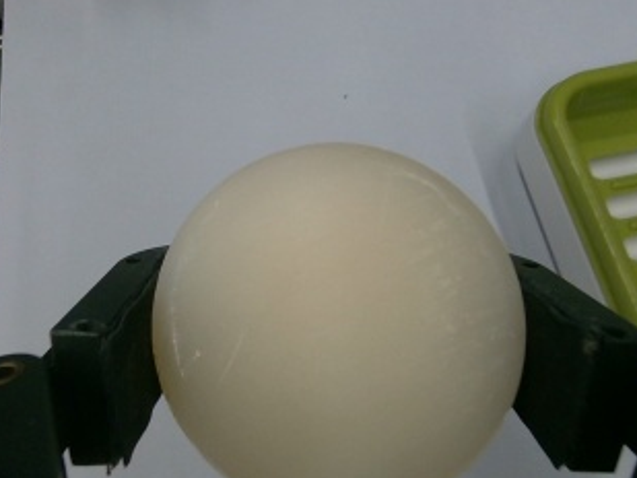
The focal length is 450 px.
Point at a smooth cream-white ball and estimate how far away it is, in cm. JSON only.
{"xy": [339, 328], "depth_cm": 7.0}
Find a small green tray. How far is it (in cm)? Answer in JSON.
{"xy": [627, 116], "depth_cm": 18.1}
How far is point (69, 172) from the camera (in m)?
0.214
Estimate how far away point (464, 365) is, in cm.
7.1
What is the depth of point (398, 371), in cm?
7.0
